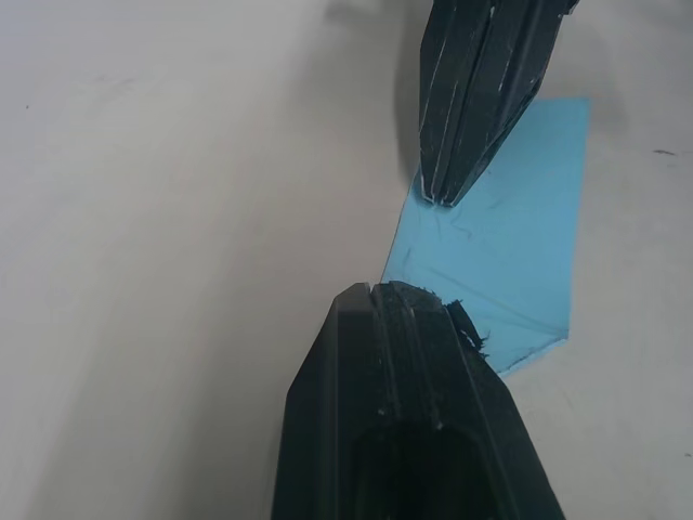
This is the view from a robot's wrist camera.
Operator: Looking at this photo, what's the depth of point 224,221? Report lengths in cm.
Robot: around 11.1 centimeters
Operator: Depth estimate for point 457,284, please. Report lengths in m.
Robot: around 0.100 meters
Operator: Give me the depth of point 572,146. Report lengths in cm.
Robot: around 11.8 centimeters
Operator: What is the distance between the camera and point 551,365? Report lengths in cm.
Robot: around 8.9 centimeters
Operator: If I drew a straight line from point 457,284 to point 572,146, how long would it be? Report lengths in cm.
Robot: around 5.6 centimeters
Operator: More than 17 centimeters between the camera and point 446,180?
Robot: no
